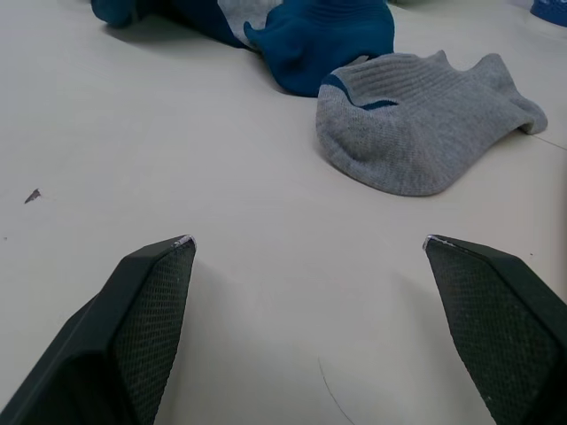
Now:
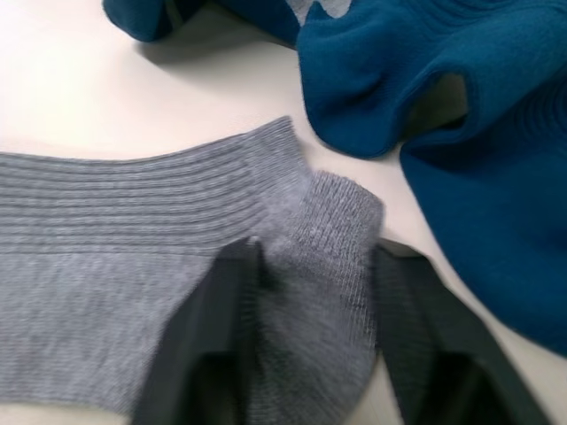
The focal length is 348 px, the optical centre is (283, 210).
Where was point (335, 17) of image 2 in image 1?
[254, 22]
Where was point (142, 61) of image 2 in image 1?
[113, 35]
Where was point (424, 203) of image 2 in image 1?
hidden
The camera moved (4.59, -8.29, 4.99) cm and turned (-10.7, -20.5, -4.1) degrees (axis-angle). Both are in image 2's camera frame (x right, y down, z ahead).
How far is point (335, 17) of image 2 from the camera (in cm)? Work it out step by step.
Match in image 1: (254, 22)
Lens distortion: small
With the camera's turn undone = (254, 22) rotated by (10.7, 20.5, 4.1) degrees = (405, -82)
Disparity in y = -82 - 17 = -99 px
Pixels from centre = -82 - 210 = -292 px
Depth = (focal length * move down - pixels from centre * move ahead) / disparity = (348 * (-8.29) - (-292) * 4.99) / (-99) = (-2884.92 - (-1457.08)) / (-99) = -1427.84 / (-99) = 14.4 cm
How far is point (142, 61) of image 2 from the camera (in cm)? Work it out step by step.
Match in image 1: (113, 35)
Lens distortion: small
With the camera's turn undone = (113, 35) rotated by (10.7, 20.5, 4.1) degrees = (254, -41)
Disparity in x = 254 - 142 = 112 px
Pixels from centre = 254 - 283 = -29 px
Depth = (focal length * move right - pixels from centre * move ahead) / disparity = (348 * 4.59 - (-29) * 4.99) / 112 = (1597.32 - (-144.71)) / 112 = 1742.03 / 112 = 15.6 cm
